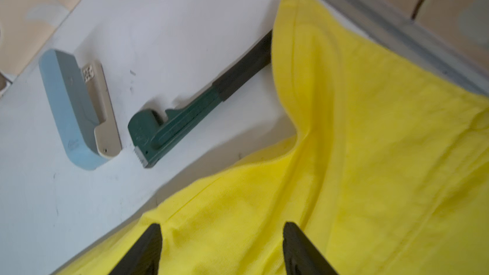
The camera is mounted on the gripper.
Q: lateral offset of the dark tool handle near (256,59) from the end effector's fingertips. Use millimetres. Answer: Looks like 40 mm right.
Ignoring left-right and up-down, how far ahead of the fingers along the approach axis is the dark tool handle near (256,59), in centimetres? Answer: Roughly 15.3 cm ahead of the tips.
